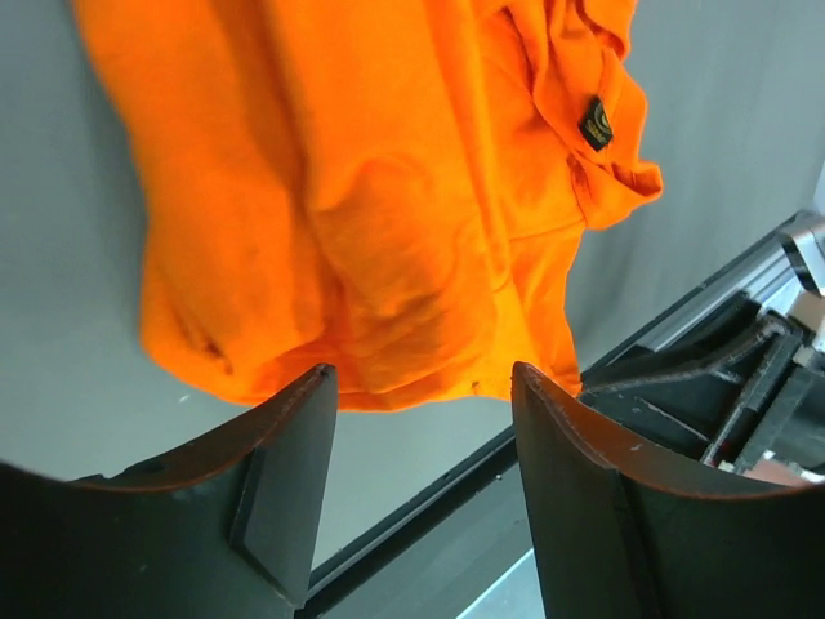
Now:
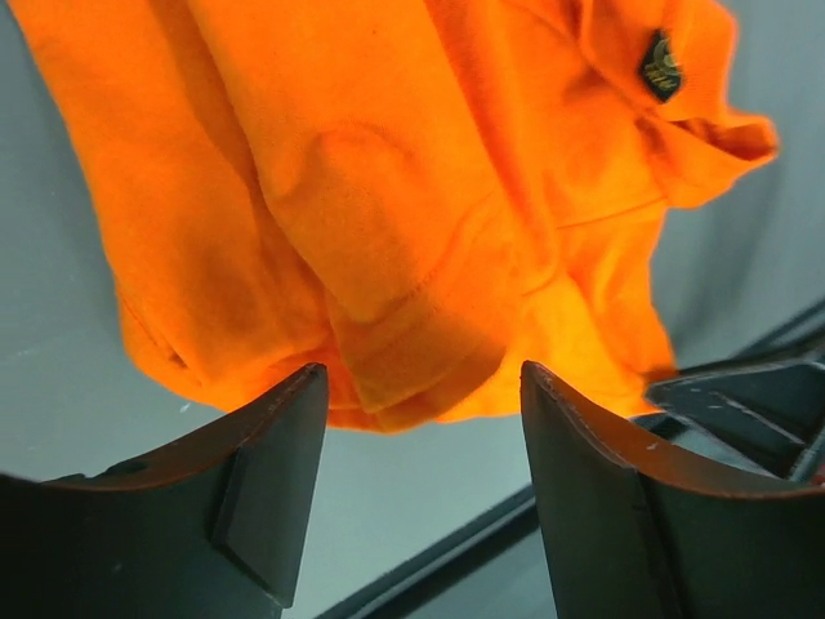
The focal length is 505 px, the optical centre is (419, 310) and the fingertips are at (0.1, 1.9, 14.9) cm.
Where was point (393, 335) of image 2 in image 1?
[411, 328]
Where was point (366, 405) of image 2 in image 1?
[378, 387]
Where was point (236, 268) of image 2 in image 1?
[271, 268]
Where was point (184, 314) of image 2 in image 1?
[227, 307]
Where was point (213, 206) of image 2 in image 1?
[257, 214]
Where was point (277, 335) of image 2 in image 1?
[292, 329]
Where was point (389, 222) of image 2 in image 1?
[414, 236]
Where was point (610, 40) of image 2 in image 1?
[557, 98]
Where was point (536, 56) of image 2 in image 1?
[495, 99]
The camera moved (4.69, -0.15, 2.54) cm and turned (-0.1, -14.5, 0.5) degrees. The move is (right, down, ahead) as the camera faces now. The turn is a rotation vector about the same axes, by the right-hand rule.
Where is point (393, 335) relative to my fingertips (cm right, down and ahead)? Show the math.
Same point in image 1: (411, 328)
Lens distortion: small
Corrected for the turn = (411, 328) rotated by (0.1, 14.5, -0.5) degrees = (541, 327)
Shift in x = 541 − 393 = 148 px
Pixels from centre = 541 − 419 = 122 px
Depth = (focal length × move right − pixels from centre × move ahead) / shift = (505 × 4.69 − 122 × 2.54) / 148 = (2368.45 − 309.88) / 148 = 2058.57 / 148 = 13.9 cm
Right of the camera = (x − centre x) × depth / focal length = (393 − 419) × 13.9 / 505 = -0.7 cm
Down from the camera = (y − centre y) × depth / focal length = (335 − 310) × 13.9 / 505 = 0.7 cm
From the fingertips = (right, down, depth) − fingertips = (-0.7, 0.7, 13.9) − (0.1, 1.9, 14.9) = (-0.8, -1.2, -1.0) cm
Between the fingers? maybe
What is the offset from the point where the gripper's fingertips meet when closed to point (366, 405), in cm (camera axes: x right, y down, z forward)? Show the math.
Same point in image 1: (378, 387)
Lens distortion: small
Corrected for the turn = (378, 387) rotated by (0.1, 14.5, -0.5) degrees = (507, 387)
Shift in x = 507 − 366 = 141 px
Pixels from centre = 507 − 419 = 88 px
Depth = (focal length × move right − pixels from centre × move ahead) / shift = (505 × 4.69 − 88 × 2.54) / 141 = (2368.45 − 223.52) / 141 = 2144.93 / 141 = 15.2 cm
Right of the camera = (x − centre x) × depth / focal length = (366 − 419) × 15.2 / 505 = -1.6 cm
Down from the camera = (y − centre y) × depth / focal length = (405 − 310) × 15.2 / 505 = 2.9 cm
From the fingertips = (right, down, depth) − fingertips = (-1.6, 2.9, 15.2) − (0.1, 1.9, 14.9) = (-1.7, 1.0, 0.3) cm
Between the fingers? yes
